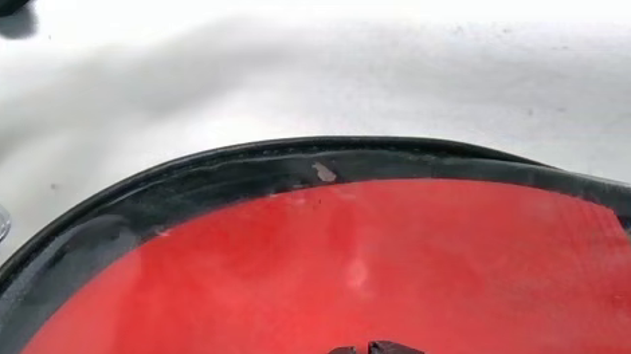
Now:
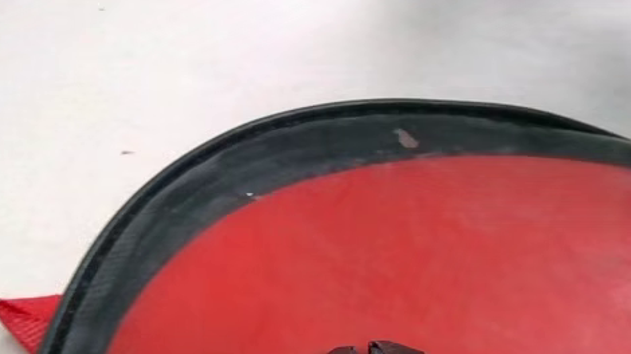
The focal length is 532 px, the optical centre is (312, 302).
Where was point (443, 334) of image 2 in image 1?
out of view
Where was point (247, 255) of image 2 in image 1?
[152, 289]
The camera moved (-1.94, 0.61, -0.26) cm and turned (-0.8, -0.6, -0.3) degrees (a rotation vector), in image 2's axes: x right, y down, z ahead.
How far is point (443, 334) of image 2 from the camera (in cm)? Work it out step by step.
Match in image 1: out of view, so can't triangulate
Depth by eye ≈ 11.3 cm
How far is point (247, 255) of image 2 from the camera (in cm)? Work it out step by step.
Match in image 1: (152, 289)
Lens distortion: small
With the camera's turn undone = (152, 289) rotated by (0.8, 0.6, 0.3) degrees = (158, 281)
Disparity in x = 158 − 247 = -89 px
Pixels from centre = 158 − 312 = -154 px
Depth = (focal length × move right − pixels from centre × move ahead) / disparity = (532 × (-1.94) − (-154) × (-0.26)) / (-89) = (-1032.08 − 40.04) / (-89) = -1072.12 / (-89) = 12.0 cm
